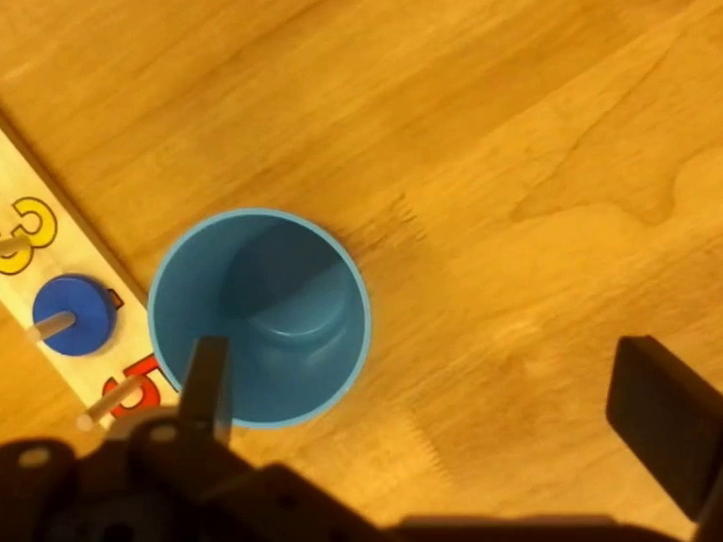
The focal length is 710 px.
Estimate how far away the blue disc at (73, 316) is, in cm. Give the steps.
True size ~ 3.9 cm
Edges: (63, 355), (85, 275)
Apparent size = sqrt((85 - 63)**2 + (355 - 275)**2) = 83 px
Depth = focal length * true size / apparent size = 710 * 3.9 / 83 = 33.4 cm
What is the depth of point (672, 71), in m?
0.29
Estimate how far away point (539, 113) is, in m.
0.30
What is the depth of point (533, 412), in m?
0.32
